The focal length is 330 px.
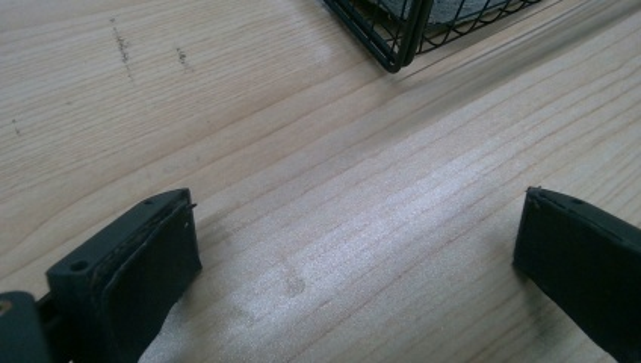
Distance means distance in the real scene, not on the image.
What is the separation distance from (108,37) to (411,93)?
0.433ft

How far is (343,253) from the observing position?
9.9 cm

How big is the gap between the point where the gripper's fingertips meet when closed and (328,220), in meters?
0.013

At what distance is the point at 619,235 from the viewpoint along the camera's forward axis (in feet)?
0.200

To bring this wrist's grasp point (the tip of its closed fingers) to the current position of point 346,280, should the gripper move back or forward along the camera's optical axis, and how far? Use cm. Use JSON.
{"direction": "back", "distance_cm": 1.8}

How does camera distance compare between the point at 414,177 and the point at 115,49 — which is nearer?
the point at 414,177

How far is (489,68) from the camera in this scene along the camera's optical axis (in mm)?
131

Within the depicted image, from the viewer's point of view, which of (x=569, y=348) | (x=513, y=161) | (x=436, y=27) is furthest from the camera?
(x=436, y=27)

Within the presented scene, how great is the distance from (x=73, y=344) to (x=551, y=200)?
9.8 centimetres

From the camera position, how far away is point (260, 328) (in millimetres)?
90

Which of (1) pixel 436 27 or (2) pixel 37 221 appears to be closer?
(2) pixel 37 221

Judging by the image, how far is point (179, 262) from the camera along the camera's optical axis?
0.077 meters

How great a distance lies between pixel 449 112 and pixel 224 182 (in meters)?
0.085

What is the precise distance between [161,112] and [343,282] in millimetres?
91

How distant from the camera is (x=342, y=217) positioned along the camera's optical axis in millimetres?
104

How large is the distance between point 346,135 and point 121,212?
0.260ft

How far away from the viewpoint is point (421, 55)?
0.135 meters

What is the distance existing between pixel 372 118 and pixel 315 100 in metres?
0.023

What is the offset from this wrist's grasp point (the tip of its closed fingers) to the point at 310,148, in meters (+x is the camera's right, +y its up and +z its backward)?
(-0.013, 0.019, -0.002)

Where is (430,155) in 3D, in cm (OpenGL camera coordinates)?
(3.8, 0.9, -11.4)

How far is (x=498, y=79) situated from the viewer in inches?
5.07

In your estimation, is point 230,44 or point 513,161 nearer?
point 513,161

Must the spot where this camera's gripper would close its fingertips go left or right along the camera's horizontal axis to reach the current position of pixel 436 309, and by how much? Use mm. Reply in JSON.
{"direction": "right", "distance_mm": 23}

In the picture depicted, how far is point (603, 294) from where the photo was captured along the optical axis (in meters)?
0.064

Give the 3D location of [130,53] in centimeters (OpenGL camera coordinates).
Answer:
(-8.0, 5.4, -13.7)

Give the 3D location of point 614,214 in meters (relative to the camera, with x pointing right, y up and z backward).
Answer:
(0.094, -0.010, -0.104)

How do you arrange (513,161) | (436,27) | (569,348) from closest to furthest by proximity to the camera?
(569,348), (513,161), (436,27)
